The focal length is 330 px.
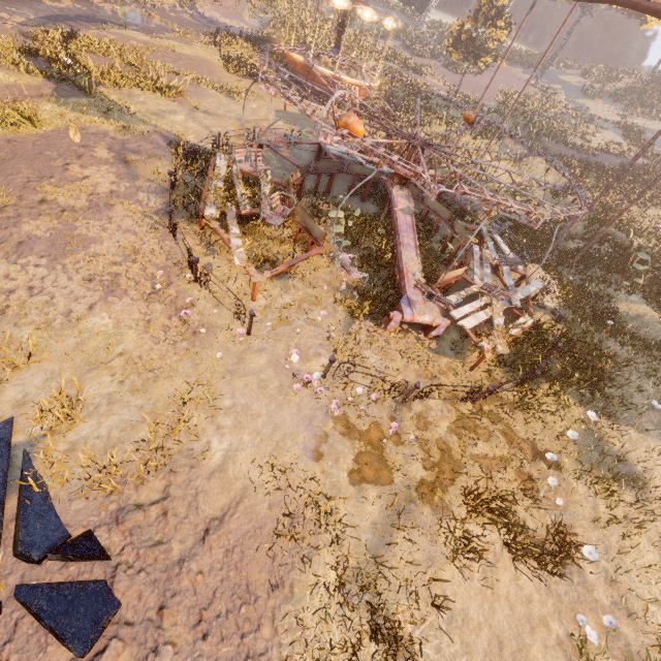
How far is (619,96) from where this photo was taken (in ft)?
138

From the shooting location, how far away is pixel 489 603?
18.3 ft

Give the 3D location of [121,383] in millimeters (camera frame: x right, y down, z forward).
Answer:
(-3802, 967, 6008)

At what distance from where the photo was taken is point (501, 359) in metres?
9.71

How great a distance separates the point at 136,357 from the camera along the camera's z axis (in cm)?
638

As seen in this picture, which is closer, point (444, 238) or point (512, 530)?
point (512, 530)

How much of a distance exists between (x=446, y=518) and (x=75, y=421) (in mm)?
6729

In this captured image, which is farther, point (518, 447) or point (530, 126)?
point (530, 126)

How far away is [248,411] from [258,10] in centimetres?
4541

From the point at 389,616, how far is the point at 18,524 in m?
5.52

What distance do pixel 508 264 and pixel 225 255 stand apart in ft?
29.6

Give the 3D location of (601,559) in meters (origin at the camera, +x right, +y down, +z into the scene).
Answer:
(5.38, 4.54, 6.55)

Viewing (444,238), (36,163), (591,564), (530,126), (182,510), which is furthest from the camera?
(530,126)

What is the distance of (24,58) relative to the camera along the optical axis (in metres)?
12.6

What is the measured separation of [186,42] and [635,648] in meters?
32.7

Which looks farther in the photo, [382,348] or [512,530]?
[382,348]

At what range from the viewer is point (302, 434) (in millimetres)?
6426

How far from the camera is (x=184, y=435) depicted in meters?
5.72

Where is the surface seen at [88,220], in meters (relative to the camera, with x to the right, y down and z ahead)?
(-6.03, -2.74, 8.23)

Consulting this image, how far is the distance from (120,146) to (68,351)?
27.9ft

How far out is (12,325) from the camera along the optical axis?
6266 millimetres

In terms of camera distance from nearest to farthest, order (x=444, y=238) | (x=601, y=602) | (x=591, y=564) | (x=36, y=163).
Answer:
(x=601, y=602)
(x=591, y=564)
(x=36, y=163)
(x=444, y=238)

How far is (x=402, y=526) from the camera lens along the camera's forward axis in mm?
5820
